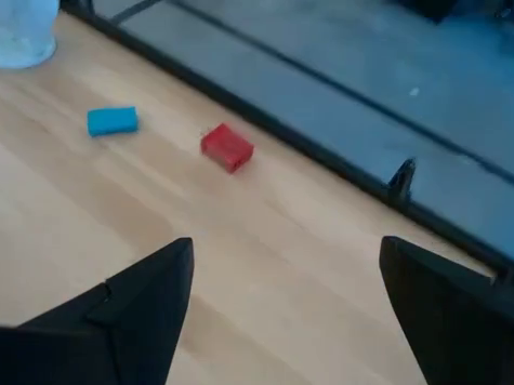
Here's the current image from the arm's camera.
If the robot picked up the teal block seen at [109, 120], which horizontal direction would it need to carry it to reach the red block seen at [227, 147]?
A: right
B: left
A
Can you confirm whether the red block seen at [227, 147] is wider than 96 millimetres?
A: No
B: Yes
A
